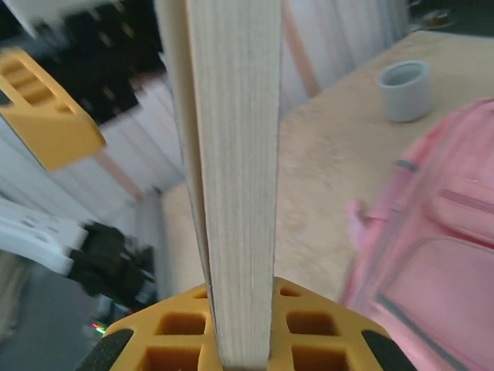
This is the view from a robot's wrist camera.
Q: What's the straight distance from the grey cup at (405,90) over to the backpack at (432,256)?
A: ~28.2 cm.
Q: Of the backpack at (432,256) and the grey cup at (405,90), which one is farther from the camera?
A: The grey cup.
